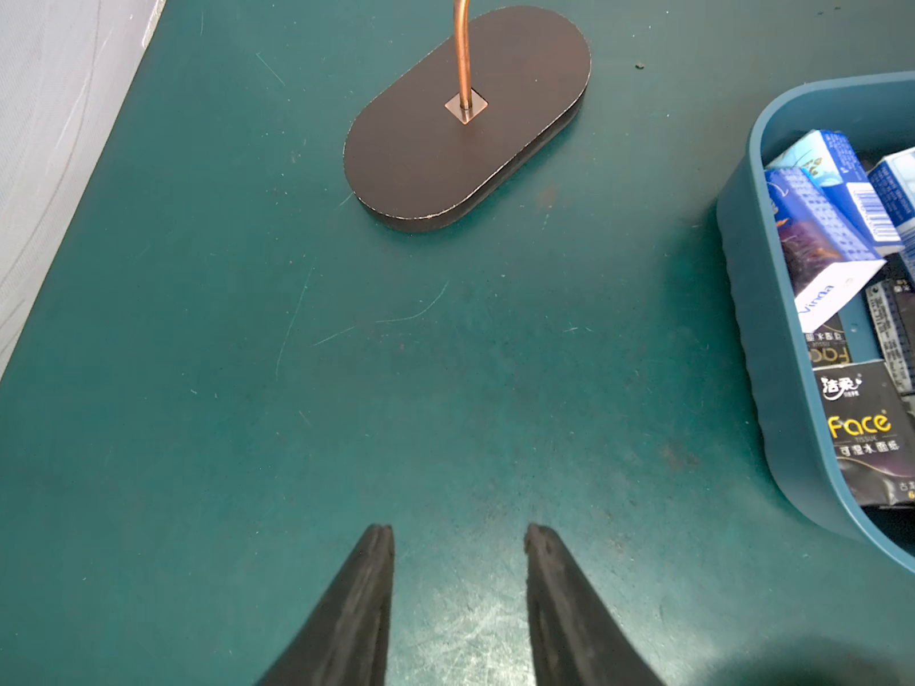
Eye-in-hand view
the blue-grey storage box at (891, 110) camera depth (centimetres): 22.2
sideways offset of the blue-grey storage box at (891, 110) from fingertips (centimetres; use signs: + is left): -25.1
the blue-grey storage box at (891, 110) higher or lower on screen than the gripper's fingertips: higher
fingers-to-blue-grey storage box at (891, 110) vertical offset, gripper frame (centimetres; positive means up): +9.6
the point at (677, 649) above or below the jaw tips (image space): below
